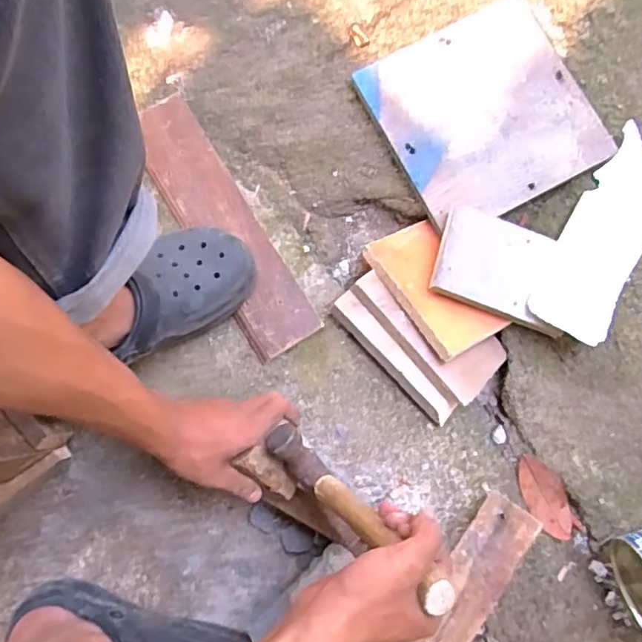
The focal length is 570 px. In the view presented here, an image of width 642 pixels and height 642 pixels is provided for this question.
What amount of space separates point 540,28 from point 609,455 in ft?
1.81

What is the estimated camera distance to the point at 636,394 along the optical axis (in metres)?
0.68

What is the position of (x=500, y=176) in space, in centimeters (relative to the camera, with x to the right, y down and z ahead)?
(22.3, -18.0, 70.0)

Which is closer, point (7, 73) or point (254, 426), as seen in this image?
point (7, 73)

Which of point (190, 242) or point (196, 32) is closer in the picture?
point (190, 242)

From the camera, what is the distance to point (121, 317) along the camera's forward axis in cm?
55.2

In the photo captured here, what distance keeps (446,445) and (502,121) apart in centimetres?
40.9

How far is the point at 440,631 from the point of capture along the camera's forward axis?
570 mm

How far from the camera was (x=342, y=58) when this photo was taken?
29.33 inches

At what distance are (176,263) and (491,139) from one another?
41.5 cm

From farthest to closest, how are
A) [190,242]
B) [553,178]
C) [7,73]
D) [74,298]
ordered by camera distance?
[553,178]
[190,242]
[74,298]
[7,73]

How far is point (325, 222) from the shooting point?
0.73 meters

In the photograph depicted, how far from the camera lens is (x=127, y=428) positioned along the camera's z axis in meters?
0.44

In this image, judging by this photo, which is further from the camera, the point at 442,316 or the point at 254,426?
the point at 442,316

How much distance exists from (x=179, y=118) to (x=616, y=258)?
0.57m

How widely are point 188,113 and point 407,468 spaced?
0.51 metres

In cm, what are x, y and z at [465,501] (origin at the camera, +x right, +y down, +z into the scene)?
(16.5, 20.5, 65.4)

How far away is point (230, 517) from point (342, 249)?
348mm

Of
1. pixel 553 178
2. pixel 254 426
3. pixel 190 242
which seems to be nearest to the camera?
pixel 254 426

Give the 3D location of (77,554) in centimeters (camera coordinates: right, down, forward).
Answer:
(-26.7, 25.5, 64.4)

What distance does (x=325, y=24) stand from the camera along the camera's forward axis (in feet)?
2.45

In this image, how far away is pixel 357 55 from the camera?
744 millimetres

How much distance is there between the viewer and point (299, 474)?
532 mm
